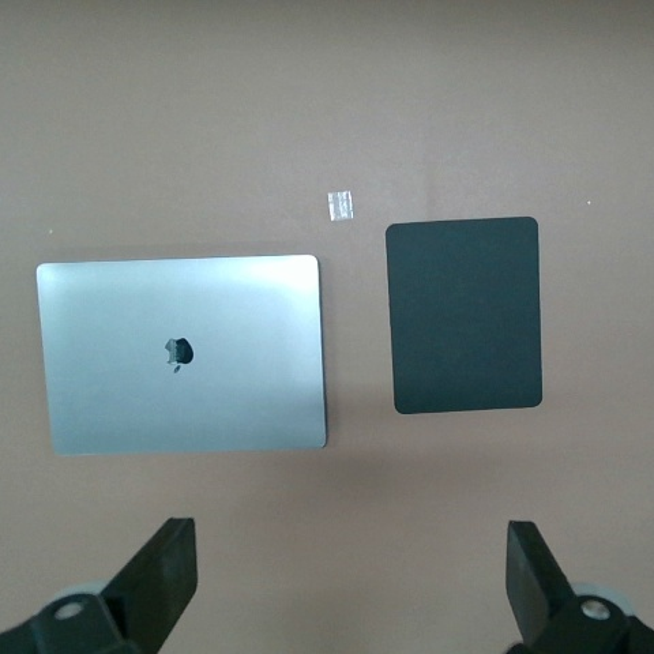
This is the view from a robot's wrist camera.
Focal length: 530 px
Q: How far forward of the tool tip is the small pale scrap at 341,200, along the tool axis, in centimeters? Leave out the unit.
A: 40.7
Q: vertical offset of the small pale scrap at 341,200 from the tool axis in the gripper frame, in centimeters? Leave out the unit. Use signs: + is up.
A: 16.6
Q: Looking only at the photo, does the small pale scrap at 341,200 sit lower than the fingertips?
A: no
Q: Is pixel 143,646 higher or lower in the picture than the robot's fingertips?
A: lower
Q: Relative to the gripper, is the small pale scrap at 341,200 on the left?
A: yes
